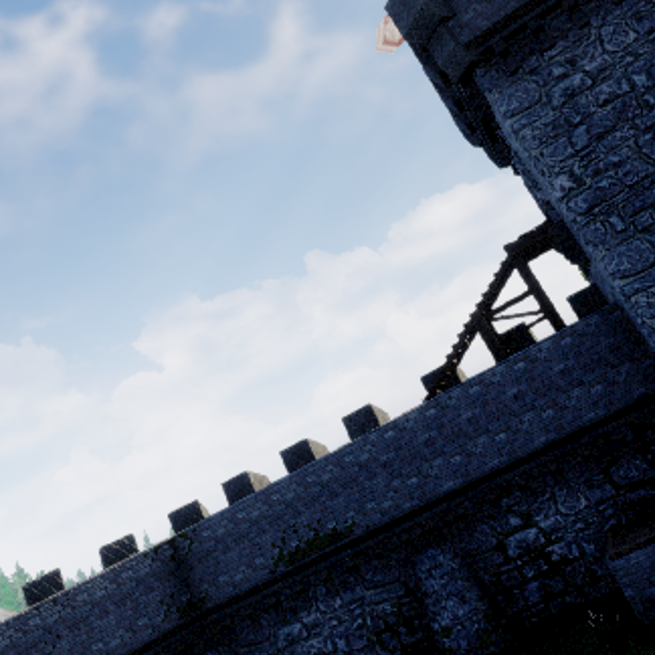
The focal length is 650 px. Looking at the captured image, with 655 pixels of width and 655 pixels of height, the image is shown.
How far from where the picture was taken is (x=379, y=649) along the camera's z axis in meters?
21.3

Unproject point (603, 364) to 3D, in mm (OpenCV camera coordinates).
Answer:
(7681, 906, 18520)

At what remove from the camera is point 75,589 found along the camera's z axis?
22.3 meters

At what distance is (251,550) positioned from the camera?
22.4 meters

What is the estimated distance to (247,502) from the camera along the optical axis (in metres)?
22.5

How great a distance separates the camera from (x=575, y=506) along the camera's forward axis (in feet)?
63.2

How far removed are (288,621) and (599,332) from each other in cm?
1341

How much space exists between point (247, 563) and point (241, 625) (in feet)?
7.34

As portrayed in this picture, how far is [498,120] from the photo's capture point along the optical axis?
60.4ft

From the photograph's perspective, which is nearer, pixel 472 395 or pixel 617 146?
pixel 617 146

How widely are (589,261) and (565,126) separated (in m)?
4.43

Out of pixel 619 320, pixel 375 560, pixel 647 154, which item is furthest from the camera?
pixel 375 560

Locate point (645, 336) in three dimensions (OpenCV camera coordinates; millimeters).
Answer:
(7900, 110, 16409)

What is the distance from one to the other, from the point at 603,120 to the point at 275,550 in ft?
53.3

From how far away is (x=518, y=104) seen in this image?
16376 mm

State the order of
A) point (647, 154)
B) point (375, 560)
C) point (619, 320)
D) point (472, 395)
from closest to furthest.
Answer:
point (647, 154) → point (619, 320) → point (472, 395) → point (375, 560)

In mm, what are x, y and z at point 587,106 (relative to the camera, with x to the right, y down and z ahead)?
(6548, -5642, 15761)

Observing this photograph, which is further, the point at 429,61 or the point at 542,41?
the point at 429,61

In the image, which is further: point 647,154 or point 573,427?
point 573,427

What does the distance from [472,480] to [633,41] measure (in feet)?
41.8

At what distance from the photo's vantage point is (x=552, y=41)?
15.9m

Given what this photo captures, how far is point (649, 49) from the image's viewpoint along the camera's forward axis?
50.0ft

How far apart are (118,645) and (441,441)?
12.2 meters
